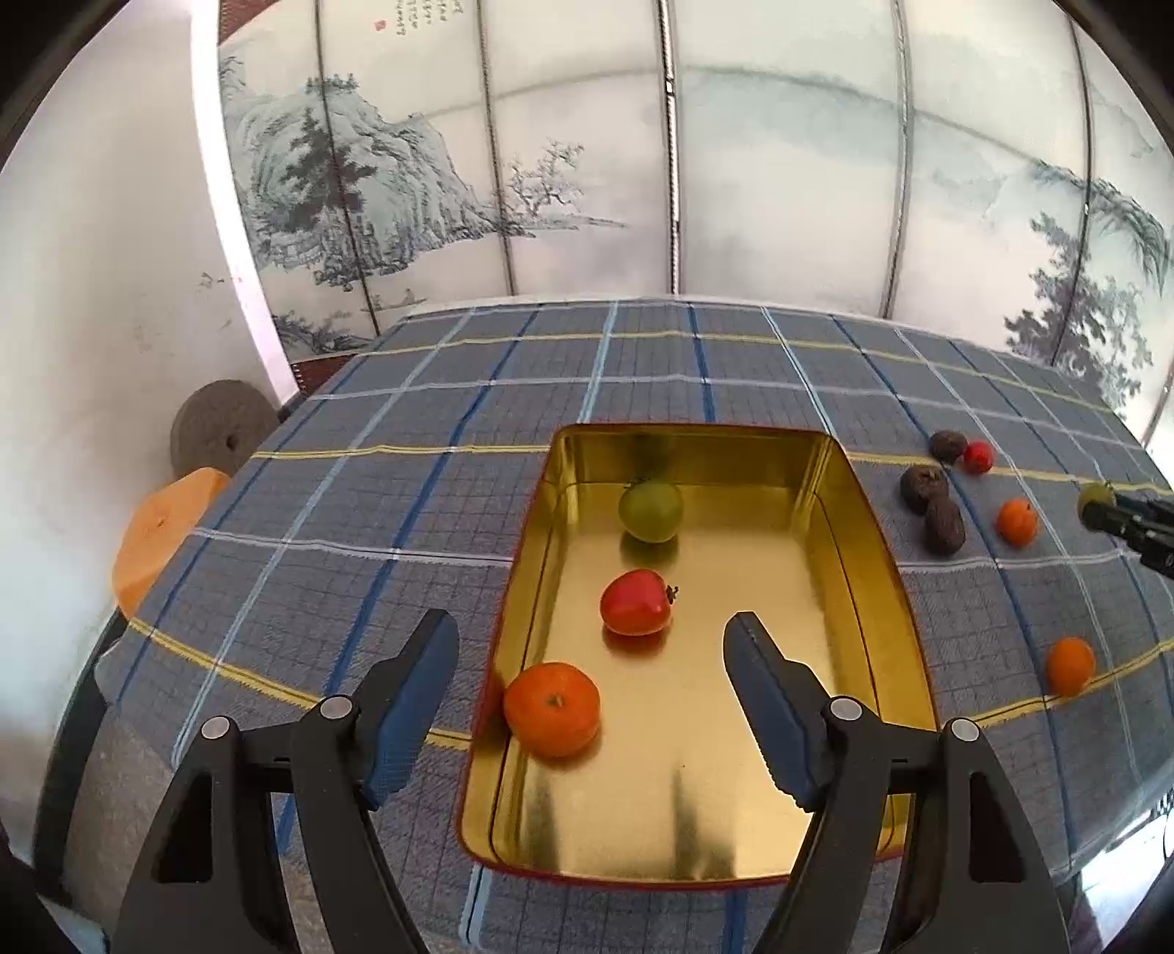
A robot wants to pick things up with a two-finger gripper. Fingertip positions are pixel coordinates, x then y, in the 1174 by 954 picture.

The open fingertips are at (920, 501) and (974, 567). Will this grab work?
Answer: No

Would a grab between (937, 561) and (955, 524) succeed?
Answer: Yes

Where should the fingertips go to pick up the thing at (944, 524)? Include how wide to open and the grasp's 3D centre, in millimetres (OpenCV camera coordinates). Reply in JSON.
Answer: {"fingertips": [[907, 512], [970, 561]], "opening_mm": 59, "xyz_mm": [233, 27, 233]}

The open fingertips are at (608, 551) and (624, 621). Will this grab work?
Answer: No

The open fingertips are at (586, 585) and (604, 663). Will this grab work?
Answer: No

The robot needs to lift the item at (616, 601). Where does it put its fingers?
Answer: [[620, 564], [638, 678]]

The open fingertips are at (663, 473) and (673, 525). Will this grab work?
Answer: No

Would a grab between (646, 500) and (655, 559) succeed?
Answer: Yes

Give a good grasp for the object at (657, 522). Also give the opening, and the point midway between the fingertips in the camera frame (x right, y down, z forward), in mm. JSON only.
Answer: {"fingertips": [[606, 533], [694, 518]], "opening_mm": 53, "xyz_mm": [36, 17, 262]}

